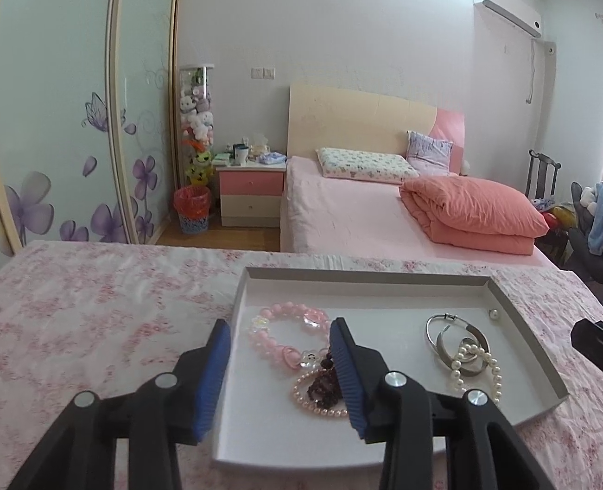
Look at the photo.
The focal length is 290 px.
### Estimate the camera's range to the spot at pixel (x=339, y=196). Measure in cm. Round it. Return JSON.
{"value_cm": 148}

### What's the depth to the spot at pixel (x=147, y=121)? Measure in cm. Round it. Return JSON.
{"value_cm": 149}

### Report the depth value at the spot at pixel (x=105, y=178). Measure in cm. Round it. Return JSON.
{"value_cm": 114}

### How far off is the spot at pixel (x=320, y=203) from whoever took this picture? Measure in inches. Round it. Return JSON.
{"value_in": 55}

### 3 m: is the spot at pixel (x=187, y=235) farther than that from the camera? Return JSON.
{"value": false}

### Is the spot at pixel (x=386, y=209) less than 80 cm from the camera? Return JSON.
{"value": false}

